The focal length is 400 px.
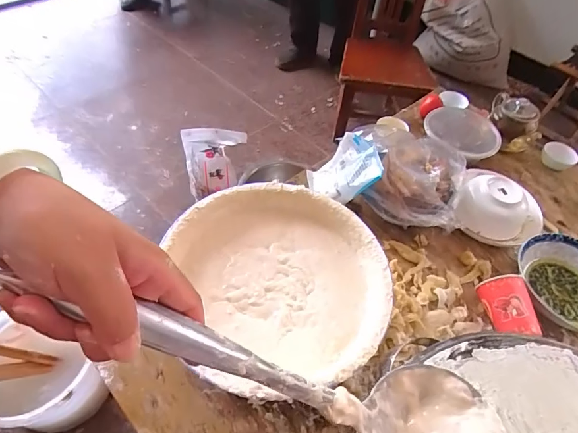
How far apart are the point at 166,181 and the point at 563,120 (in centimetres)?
176.7

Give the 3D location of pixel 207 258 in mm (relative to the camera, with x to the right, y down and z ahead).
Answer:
(-118, 60, 570)

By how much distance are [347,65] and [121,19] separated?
3.930 ft

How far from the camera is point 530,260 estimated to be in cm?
65.9

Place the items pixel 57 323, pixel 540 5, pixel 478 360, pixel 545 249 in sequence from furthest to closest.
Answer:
pixel 540 5
pixel 545 249
pixel 478 360
pixel 57 323

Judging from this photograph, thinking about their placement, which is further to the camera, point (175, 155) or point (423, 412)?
point (175, 155)

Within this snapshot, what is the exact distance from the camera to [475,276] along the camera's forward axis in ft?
2.145

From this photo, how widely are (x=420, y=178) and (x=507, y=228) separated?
0.678 ft

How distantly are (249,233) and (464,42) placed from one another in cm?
160.8

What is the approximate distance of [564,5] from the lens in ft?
5.132

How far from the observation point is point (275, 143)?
5.122ft

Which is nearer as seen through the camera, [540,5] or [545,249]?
[545,249]

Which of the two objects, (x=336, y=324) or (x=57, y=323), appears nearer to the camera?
(x=57, y=323)

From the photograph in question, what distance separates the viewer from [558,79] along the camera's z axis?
5.906 ft

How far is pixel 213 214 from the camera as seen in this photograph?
0.598 metres

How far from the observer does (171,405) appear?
489 mm

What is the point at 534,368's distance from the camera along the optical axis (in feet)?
1.337

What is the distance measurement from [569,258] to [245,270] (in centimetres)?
55.5

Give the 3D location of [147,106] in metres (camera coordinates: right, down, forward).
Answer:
(-0.614, -0.476, 1.717)

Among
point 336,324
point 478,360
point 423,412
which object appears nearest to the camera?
point 423,412

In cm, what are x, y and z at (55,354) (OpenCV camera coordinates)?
(-52.9, 31.3, 89.8)

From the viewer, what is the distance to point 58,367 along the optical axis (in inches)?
34.15

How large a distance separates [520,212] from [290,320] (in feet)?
1.472
